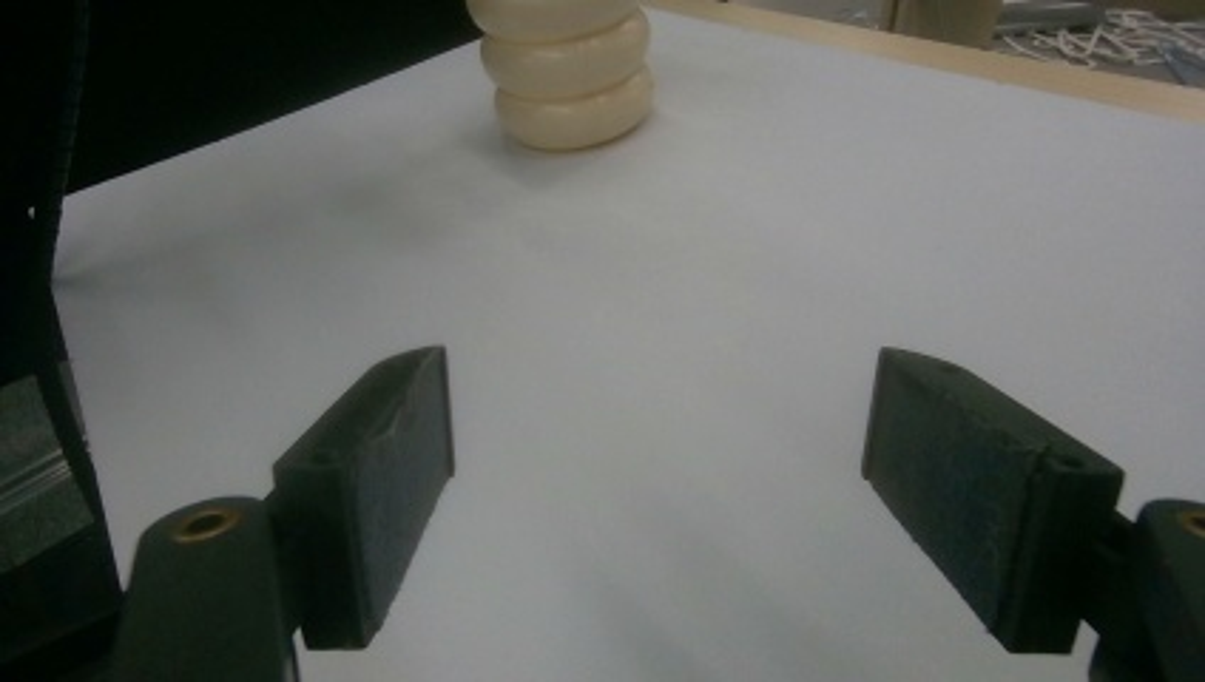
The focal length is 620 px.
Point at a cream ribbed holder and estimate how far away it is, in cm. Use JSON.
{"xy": [564, 46], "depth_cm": 33.9}
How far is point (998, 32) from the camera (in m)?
1.954
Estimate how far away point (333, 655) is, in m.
0.180
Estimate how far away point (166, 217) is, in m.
0.385
